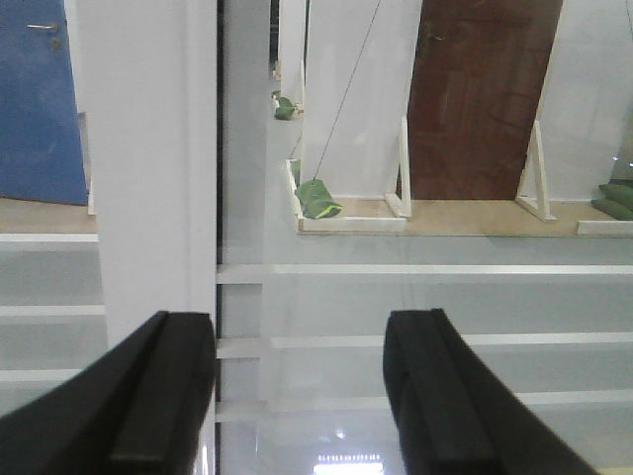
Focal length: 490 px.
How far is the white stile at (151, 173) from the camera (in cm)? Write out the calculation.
True size: about 8.0 cm
Opposite edges: (92, 173), (216, 173)
Apparent size = 216 - 92 = 124 px
Depth = focal length * true size / apparent size = 490 * 8.0 / 124 = 31.6 cm
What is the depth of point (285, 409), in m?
0.436
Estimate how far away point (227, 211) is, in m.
0.360
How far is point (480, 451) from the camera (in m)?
0.071
